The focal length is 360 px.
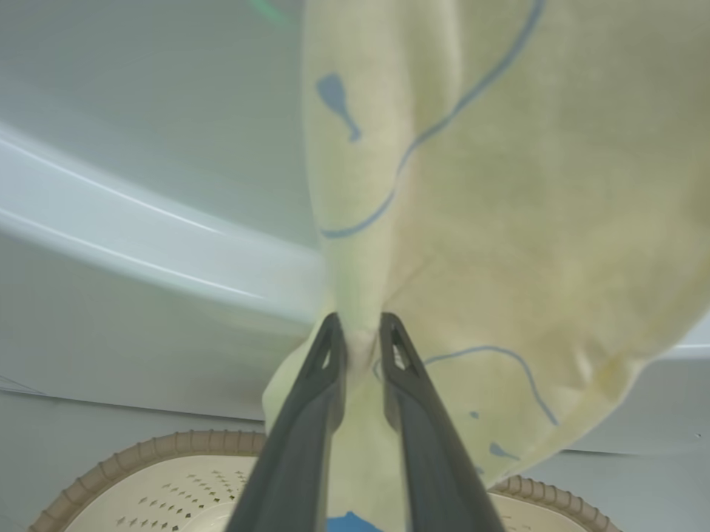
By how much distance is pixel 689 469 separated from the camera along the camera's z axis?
1.047 ft

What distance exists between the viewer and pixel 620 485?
300mm

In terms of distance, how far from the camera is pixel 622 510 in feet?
0.949

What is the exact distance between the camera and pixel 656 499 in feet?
0.982

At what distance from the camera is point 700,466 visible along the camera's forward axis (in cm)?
32.3
